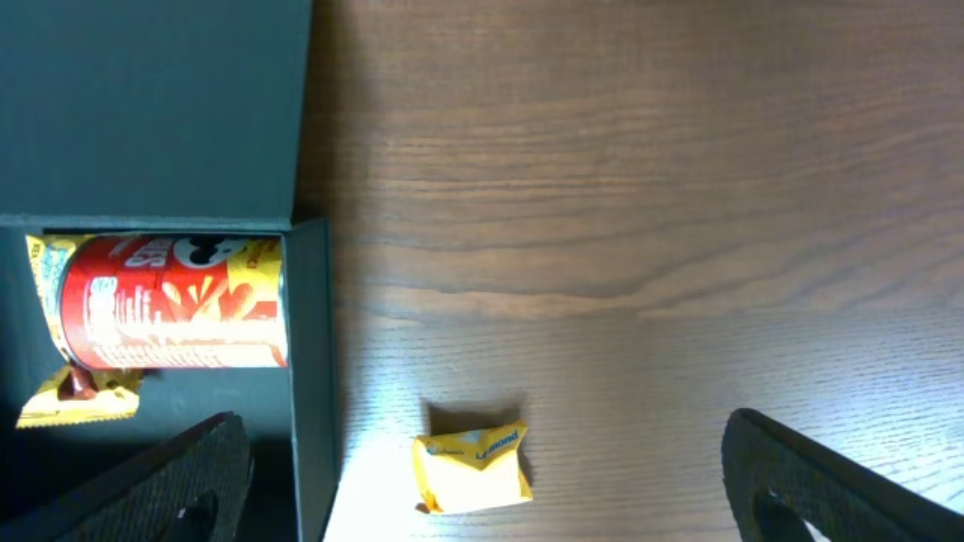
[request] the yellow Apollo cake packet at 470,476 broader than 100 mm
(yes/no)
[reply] No
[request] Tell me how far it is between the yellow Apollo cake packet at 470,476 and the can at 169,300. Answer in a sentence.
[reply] As the crow flies, the yellow Apollo cake packet at 470,476 to the can at 169,300 is 191 mm.
